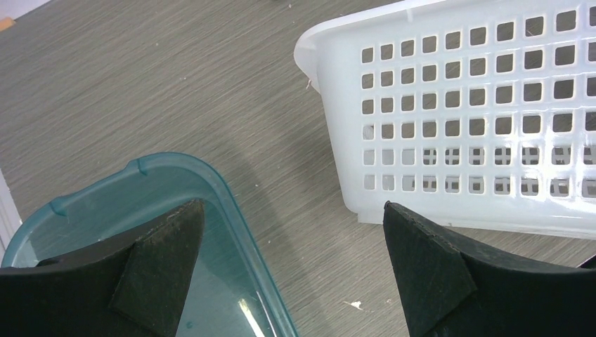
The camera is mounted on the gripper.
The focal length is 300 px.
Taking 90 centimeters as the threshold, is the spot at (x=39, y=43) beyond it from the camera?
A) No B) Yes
A
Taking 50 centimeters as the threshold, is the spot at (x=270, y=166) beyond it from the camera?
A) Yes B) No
B
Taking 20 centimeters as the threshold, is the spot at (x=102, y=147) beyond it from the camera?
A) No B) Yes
B
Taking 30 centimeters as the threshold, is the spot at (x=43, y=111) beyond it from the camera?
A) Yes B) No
A
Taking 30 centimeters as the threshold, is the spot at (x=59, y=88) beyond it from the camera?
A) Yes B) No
A
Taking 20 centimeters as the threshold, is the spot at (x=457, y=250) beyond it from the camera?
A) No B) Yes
A
